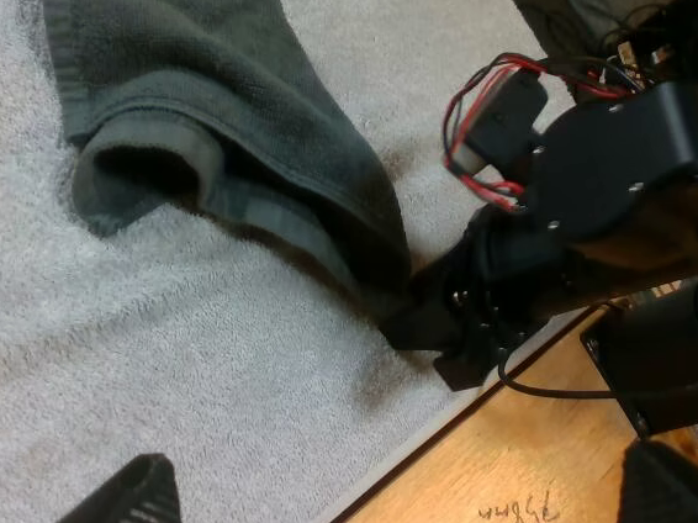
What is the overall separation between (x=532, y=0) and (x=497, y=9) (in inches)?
23.51

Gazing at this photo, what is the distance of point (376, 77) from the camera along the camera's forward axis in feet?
1.82

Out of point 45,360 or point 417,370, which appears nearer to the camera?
point 45,360

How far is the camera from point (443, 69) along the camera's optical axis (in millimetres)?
604

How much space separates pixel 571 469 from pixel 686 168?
31.4 centimetres

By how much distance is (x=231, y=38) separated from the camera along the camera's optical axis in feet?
1.49

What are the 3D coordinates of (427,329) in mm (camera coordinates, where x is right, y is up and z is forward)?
(43, -38, 410)

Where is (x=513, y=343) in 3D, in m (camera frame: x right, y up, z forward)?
(0.083, -0.042, 0.377)

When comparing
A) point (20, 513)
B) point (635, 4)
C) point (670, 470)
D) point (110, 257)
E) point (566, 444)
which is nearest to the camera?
point (670, 470)

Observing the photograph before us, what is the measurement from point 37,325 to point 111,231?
0.208ft

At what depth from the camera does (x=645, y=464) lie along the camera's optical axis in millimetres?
91

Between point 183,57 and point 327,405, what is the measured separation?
0.21 meters

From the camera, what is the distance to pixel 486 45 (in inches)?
25.60

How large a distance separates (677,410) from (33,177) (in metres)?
0.43

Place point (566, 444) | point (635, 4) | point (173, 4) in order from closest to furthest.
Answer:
point (173, 4) → point (566, 444) → point (635, 4)

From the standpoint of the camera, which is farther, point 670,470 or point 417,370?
point 417,370

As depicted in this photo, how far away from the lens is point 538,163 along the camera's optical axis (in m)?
0.32

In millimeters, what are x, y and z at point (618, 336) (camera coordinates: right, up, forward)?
(197, -55, 545)

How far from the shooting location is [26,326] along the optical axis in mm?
352

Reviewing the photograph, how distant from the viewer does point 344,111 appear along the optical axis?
20.59 inches

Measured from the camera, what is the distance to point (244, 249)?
43.4cm

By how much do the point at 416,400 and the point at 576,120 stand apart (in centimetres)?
21.7
